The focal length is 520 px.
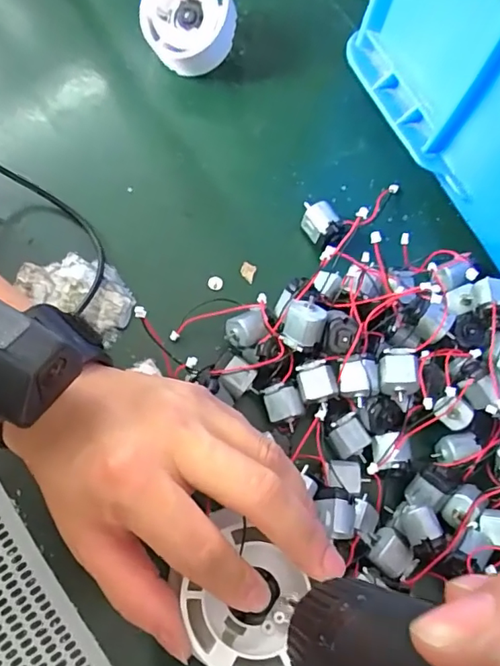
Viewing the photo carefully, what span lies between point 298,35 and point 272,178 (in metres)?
0.105

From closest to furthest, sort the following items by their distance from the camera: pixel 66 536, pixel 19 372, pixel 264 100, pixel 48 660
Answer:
pixel 19 372
pixel 66 536
pixel 48 660
pixel 264 100

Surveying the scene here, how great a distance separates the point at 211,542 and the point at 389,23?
30.7 centimetres

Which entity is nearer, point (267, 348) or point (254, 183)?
point (267, 348)

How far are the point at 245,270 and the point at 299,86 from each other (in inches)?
5.36

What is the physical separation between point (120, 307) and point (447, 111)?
208 millimetres

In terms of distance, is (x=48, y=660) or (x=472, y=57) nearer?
(x=48, y=660)

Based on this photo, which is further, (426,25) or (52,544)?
(426,25)

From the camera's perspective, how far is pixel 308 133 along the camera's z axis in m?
0.352

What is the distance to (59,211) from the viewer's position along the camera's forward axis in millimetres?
314

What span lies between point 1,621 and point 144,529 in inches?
5.29

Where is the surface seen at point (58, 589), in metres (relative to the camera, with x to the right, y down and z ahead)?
(-0.095, 0.128, 0.235)

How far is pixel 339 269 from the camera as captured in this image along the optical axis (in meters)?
0.297

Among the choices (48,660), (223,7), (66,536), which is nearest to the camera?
(66,536)

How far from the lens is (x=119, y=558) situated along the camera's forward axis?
0.171 meters

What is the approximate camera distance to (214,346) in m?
0.292

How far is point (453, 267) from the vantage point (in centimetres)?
30.2

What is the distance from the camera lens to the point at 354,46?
351mm

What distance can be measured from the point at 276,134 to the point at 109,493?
0.885 feet

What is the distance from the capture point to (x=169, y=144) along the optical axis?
351mm

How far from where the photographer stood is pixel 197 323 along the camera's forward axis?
29.0 cm

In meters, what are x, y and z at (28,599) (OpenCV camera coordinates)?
(-0.108, 0.130, 0.231)

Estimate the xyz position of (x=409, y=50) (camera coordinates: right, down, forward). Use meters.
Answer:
(0.087, -0.153, 0.317)
